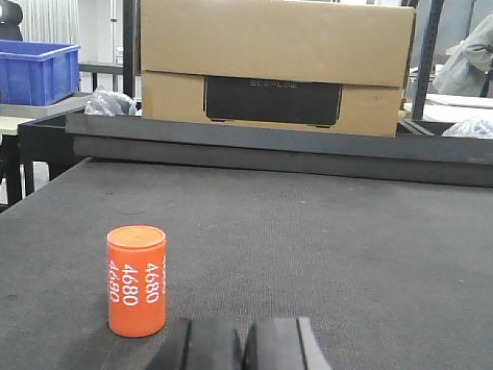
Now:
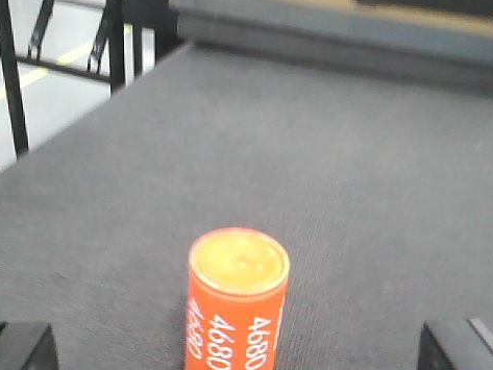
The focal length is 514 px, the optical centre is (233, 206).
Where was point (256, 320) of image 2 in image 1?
[149, 265]
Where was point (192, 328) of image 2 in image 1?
[111, 282]
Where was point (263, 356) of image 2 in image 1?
[156, 294]
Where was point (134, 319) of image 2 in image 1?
[70, 308]
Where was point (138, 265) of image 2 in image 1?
[67, 283]
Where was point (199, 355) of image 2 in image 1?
[117, 299]
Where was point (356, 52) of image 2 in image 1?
[215, 153]
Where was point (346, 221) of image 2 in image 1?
[212, 247]
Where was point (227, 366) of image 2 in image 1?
[135, 300]
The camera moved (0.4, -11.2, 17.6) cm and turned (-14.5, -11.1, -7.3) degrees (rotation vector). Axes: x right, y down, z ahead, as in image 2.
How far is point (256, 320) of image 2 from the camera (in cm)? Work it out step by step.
Same point in image 1: (149, 265)
Lens distortion: small
Without the rotation = (149, 265) rotated by (14.5, 11.1, 7.3) degrees = (251, 129)
Shift in y = 129 - 320 = -191 px
Pixels from centre = 129 - 206 = -77 px
Depth = (focal length * move down - pixels from centre * move ahead) / shift = (514 * (-11.2) - (-77) * 17.6) / (-191) = (-5756.8 - (-1355.2)) / (-191) = -4401.6 / (-191) = 23.0 cm
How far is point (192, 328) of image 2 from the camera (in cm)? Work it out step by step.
Same point in image 1: (111, 282)
Lens distortion: small
Without the rotation = (111, 282) rotated by (14.5, 11.1, 7.3) degrees = (213, 141)
Shift in y = 141 - 328 = -187 px
Pixels from centre = 141 - 206 = -65 px
Depth = (focal length * move down - pixels from centre * move ahead) / shift = (514 * (-11.2) - (-65) * 17.6) / (-187) = (-5756.8 - (-1144)) / (-187) = -4612.8 / (-187) = 24.7 cm
